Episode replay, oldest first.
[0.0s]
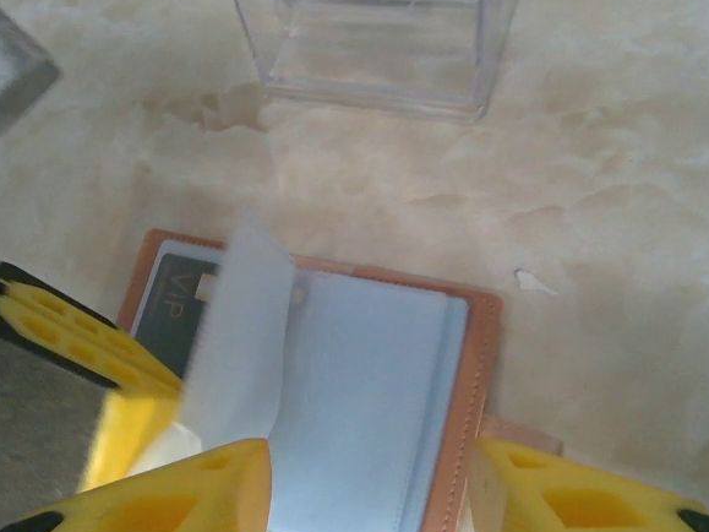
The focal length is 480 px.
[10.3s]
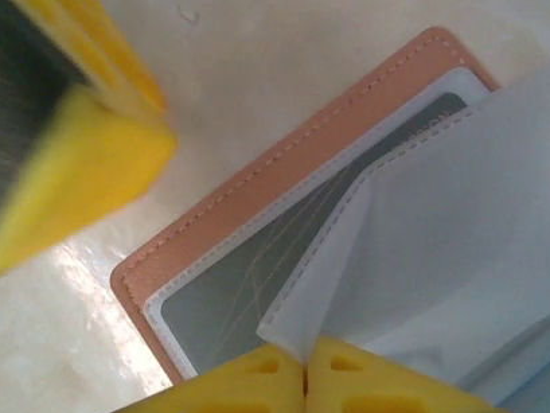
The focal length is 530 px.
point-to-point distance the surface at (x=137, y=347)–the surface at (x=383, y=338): 61mm
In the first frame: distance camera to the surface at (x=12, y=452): 113mm
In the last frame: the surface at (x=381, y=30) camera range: 133mm
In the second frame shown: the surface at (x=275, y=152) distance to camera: 135mm
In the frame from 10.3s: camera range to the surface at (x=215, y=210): 136mm
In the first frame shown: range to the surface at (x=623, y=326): 159mm
